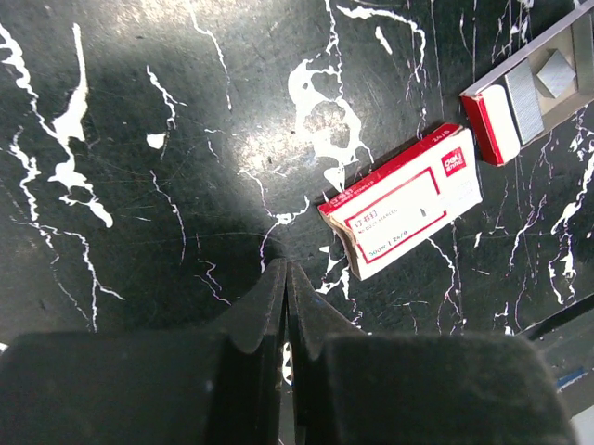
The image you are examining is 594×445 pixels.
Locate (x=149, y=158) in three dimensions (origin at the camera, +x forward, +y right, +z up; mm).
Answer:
(127, -49, 23)

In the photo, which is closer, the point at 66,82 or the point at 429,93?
the point at 66,82

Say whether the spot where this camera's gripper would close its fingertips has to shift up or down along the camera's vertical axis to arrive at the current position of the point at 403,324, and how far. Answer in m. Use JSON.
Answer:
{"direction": "down", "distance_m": 0.037}

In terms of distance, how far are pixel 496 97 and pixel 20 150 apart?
176mm

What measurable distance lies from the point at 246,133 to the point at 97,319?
0.094 metres

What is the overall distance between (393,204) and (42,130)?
129 millimetres

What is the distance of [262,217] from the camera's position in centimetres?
14.9

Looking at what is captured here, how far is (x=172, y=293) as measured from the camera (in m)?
0.150

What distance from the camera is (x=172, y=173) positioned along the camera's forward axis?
0.131 metres

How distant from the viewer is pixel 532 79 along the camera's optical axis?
15.0 cm

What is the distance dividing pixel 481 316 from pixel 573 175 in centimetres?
9.3

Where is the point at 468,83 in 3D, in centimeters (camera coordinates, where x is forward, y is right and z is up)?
(15.3, 7.6, 6.0)

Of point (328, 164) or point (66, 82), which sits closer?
point (66, 82)

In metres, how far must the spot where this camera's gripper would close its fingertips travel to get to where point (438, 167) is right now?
0.076

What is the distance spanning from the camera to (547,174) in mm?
188

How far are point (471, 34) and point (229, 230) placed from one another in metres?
0.125

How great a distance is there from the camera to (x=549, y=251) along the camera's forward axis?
21.3 cm

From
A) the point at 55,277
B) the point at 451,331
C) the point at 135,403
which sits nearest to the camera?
the point at 135,403

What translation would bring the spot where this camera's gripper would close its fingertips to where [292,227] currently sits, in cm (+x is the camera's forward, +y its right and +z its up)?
(0.5, 0.3, 1.7)

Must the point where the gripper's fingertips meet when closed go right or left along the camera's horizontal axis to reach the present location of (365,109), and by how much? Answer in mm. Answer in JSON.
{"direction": "right", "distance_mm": 32}

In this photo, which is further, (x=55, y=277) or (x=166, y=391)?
(x=55, y=277)

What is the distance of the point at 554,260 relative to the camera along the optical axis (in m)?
0.218

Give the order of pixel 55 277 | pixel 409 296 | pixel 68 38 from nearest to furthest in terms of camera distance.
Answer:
pixel 68 38, pixel 55 277, pixel 409 296

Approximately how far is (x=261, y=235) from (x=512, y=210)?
0.136m

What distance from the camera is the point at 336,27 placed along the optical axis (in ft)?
0.421

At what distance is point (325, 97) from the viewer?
137 mm

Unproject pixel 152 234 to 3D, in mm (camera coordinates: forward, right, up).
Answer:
(138, -52, -3)
